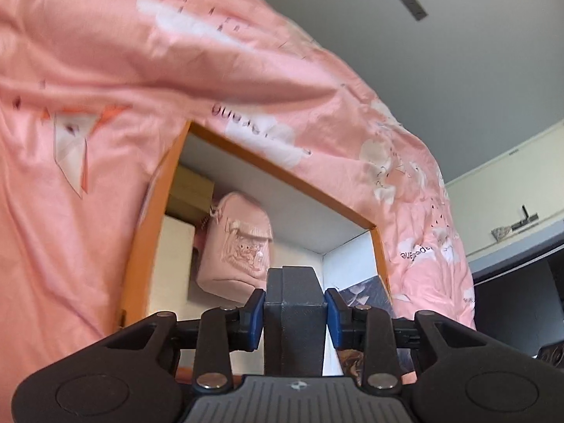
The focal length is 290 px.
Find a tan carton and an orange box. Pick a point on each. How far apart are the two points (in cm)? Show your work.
Tan carton: pixel (188, 192), depth ~ 28.2 cm
Orange box: pixel (297, 184), depth ~ 33.6 cm
Gap in the image plane ~ 11.2 cm
Depth gap = 33.6 - 28.2 = 5.4 cm
Distance = sqrt(gap in the image plane**2 + depth gap**2) = sqrt(11.2**2 + 5.4**2) = 12.4 cm
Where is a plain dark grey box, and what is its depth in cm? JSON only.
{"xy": [293, 309], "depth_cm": 12.9}
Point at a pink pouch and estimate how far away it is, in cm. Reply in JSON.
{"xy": [235, 251], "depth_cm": 29.1}
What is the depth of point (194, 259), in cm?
30.8
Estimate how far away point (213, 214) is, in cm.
29.4
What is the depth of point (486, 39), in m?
1.39
